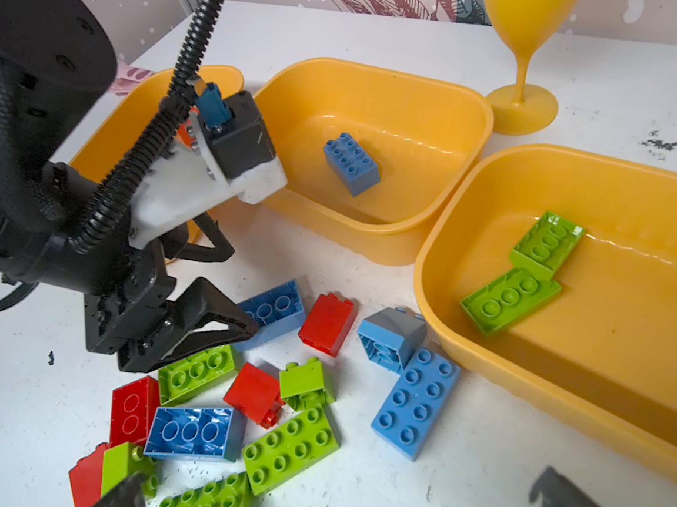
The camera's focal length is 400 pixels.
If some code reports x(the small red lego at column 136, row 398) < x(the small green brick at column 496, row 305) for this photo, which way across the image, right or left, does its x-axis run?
Right.
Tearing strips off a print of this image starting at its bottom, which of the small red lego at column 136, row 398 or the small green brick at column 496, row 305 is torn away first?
The small red lego.
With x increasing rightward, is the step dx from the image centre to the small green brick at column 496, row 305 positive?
Yes.
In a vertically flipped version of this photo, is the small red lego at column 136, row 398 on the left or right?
Left.
